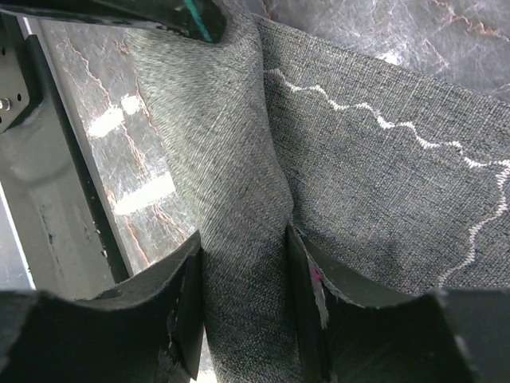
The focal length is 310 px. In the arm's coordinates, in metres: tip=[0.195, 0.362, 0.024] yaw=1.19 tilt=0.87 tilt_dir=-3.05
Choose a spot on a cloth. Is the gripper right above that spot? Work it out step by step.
Cloth: pixel (284, 125)
Where the gripper would land: (262, 229)
Error right in the picture ≈ 0.012 m
Error up in the picture ≈ 0.052 m
Picture right, in the arm's axes = (cos(yaw), sin(yaw)) = (cos(1.19), sin(1.19)) = (0.372, 0.928)
Picture up, in the arm's axes = (-sin(yaw), cos(yaw)) = (-0.928, 0.372)
Move = error right * picture right + error up * picture up = 0.012 * (0.372, 0.928) + 0.052 * (-0.928, 0.372) = (-0.044, 0.030) m
Target = tip + move = (0.195, 0.362) + (-0.044, 0.030) = (0.151, 0.392) m
Length of the move = sqrt((-0.044)^2 + 0.030^2) = 0.053 m
Lined up (within 0.02 m)? 0.053 >= 0.02, so no
